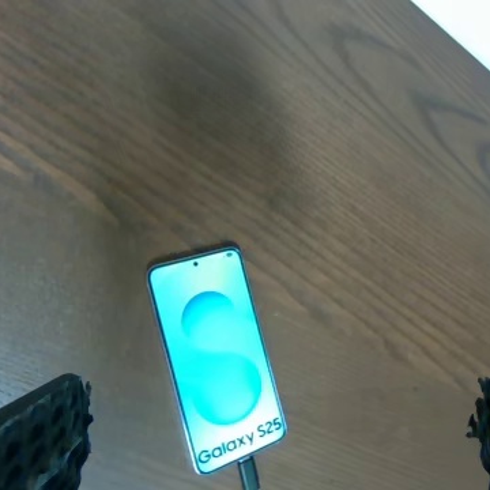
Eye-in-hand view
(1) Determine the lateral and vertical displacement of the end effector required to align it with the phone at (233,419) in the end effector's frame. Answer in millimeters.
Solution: The gripper should go 33 millimeters left and 173 millimeters down.
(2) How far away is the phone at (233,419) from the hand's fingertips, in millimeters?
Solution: Distance is 234 millimeters.
